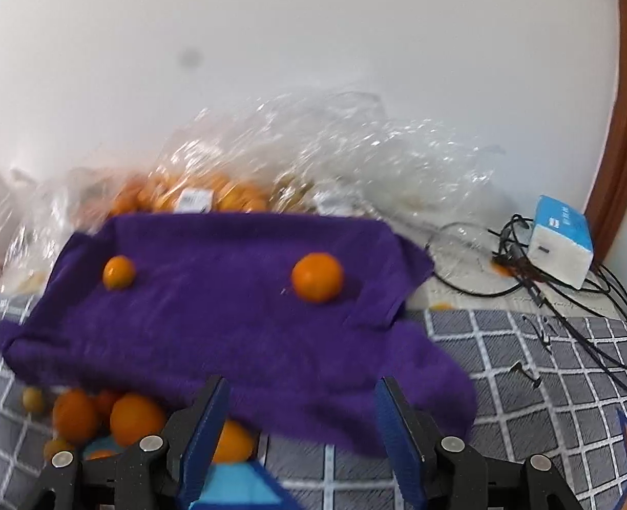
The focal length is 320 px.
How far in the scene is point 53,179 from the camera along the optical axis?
0.339 metres

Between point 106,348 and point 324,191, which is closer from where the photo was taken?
point 106,348

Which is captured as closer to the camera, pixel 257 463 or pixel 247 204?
pixel 257 463

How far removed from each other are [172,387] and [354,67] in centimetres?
40.9

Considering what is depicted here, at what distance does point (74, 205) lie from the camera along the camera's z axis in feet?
1.093

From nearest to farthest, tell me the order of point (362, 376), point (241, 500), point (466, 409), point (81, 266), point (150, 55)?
point (241, 500) → point (466, 409) → point (362, 376) → point (81, 266) → point (150, 55)

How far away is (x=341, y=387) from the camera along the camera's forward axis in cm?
19.6

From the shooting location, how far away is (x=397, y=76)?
364mm

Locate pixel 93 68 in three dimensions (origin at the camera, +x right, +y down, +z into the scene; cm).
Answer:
(-34.9, -32.7, 36.0)

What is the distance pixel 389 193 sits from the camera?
36.4cm

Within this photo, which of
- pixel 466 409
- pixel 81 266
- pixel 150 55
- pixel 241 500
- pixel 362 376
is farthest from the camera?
pixel 150 55

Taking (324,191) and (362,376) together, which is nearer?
(362,376)

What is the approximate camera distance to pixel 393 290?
9.47 inches

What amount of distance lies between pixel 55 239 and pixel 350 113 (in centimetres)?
42.1

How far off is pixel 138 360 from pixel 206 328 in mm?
63

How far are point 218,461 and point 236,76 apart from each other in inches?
17.31

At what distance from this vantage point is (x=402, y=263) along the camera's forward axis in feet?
0.876

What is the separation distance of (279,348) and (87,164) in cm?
52.5

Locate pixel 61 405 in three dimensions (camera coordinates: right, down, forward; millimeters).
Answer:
(-175, 96, 147)

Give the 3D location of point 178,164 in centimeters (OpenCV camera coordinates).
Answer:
(-18.1, -12.9, 39.4)

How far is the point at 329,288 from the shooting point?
0.824 feet

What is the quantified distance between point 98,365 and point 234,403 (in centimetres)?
10.2

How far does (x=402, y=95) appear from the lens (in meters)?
0.378
